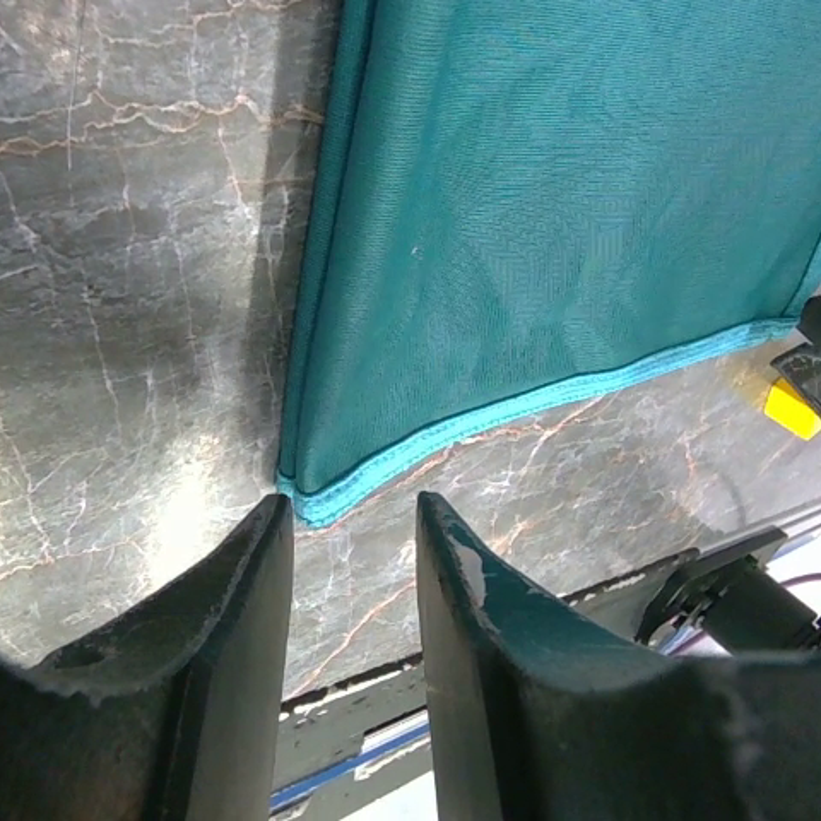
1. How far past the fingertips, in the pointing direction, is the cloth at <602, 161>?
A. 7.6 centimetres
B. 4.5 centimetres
A.
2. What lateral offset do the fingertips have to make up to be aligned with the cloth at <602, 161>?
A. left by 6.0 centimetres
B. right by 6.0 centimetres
B.
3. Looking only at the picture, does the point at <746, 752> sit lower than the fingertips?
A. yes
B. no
A.
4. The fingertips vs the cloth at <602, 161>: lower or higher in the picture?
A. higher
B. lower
B.
